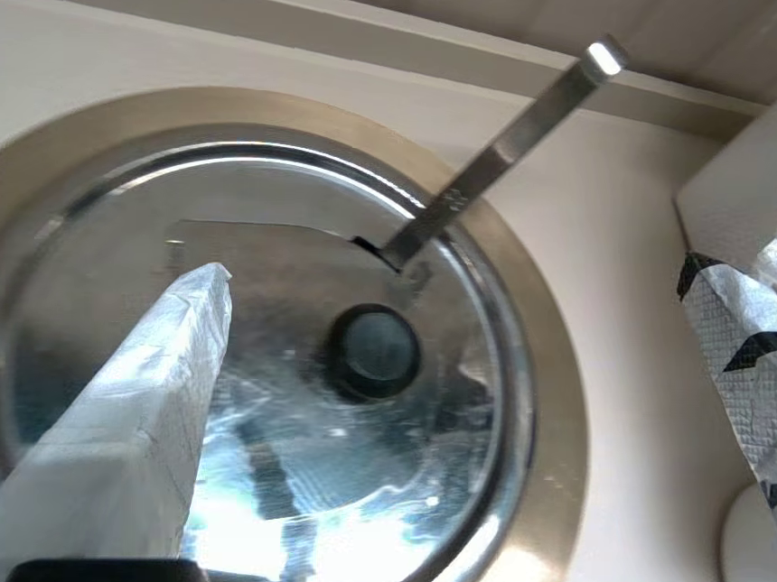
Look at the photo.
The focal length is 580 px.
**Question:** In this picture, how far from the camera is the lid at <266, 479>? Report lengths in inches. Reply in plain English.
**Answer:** The distance from the camera to the lid at <266, 479> is 9.0 in.

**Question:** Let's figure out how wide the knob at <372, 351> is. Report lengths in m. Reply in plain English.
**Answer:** Side to side, the width of the knob at <372, 351> is about 0.042 m.

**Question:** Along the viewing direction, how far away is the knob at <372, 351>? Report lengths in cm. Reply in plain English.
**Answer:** Seen from the camera, the knob at <372, 351> lies at a depth of 25.3 cm.

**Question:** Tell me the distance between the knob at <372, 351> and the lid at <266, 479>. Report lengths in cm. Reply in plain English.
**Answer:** The 3D distance between the knob at <372, 351> and the lid at <266, 479> comes to 6.8 cm.

